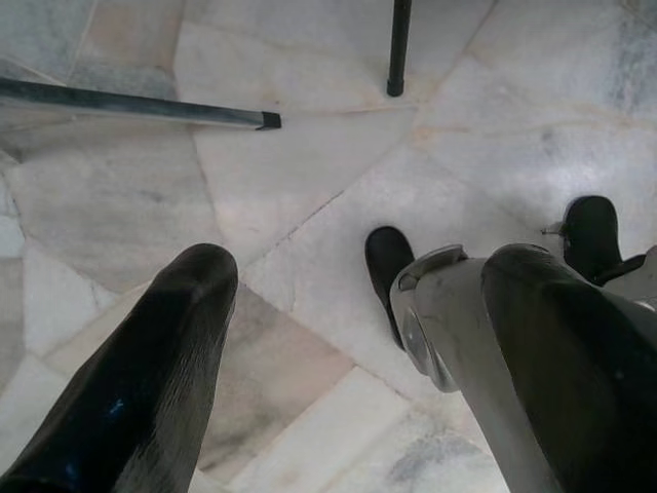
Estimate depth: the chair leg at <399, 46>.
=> 53.5 cm
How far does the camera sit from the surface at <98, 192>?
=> 58.8 cm
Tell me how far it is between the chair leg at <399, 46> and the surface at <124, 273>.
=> 50.0 cm
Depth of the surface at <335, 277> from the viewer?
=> 59.6 cm
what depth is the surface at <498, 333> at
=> 9.7 cm
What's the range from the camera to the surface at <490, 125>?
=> 57.1 cm
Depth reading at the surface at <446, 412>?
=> 61.2 cm
